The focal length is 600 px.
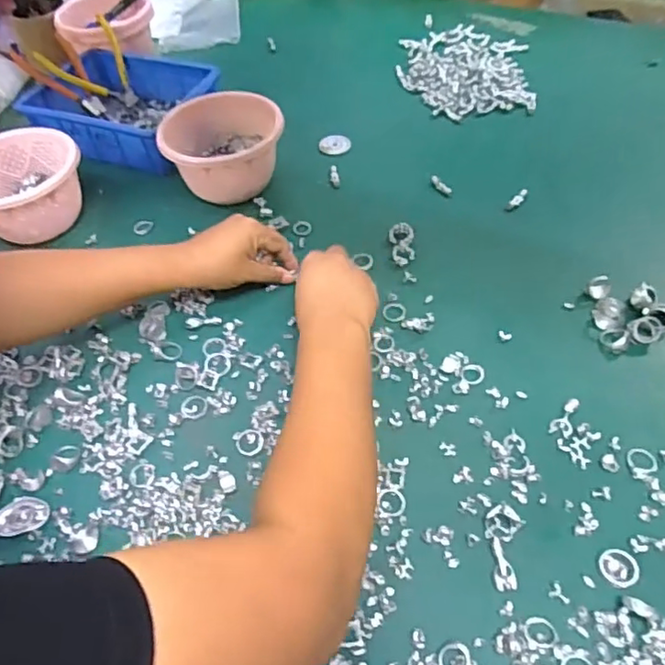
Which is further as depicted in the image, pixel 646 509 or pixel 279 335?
pixel 279 335

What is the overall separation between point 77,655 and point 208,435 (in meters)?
0.317

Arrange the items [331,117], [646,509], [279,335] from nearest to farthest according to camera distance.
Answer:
[646,509]
[279,335]
[331,117]

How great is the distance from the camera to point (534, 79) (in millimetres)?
875

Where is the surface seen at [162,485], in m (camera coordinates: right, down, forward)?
(-0.145, 0.130, 0.504)

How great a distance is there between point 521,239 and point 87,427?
49.4 centimetres

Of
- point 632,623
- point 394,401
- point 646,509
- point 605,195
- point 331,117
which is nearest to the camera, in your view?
point 632,623

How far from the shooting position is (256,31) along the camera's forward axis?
1.029 meters

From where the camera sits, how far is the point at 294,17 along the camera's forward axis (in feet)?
3.455

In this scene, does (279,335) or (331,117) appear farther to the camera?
(331,117)

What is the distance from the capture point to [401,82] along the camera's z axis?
89.2 cm

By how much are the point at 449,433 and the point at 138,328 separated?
332 millimetres

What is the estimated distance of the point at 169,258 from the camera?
569mm

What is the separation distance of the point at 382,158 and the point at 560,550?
521mm

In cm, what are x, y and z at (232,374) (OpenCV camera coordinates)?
(-9.7, 4.1, 57.5)

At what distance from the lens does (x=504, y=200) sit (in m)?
0.713

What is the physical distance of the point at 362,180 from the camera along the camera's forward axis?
2.488 feet

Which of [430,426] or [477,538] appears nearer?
[477,538]

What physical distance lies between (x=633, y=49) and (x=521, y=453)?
73.1cm

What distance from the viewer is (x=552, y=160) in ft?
2.447

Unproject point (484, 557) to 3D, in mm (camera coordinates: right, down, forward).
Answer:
(115, 170, 456)

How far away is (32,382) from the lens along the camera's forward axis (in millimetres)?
581

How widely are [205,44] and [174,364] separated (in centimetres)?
68.3
